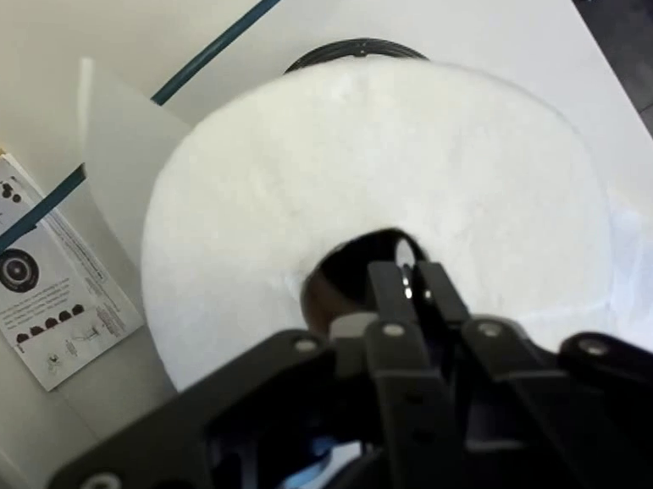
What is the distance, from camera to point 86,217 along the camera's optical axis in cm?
57.1

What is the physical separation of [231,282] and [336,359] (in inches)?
2.79

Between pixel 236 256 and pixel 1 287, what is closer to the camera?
pixel 236 256

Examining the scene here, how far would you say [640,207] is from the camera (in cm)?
53.5

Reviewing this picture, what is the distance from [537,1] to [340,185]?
395 millimetres

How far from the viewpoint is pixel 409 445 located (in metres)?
0.087

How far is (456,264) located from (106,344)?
1.688 feet

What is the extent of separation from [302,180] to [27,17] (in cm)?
46.3

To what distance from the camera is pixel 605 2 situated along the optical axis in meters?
1.303

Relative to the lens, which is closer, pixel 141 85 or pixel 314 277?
pixel 314 277

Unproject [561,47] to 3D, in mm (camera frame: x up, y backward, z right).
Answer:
(156, -501, 185)

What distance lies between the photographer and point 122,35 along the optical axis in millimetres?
520

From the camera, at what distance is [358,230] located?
0.177 metres

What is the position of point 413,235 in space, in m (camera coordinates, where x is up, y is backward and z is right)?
(0.002, -0.175, 0.024)

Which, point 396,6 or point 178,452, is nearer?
point 178,452

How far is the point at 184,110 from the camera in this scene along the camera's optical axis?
0.533 meters

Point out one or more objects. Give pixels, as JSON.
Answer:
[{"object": "green cable", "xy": [256, 16]}]

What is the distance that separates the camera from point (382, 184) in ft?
0.567
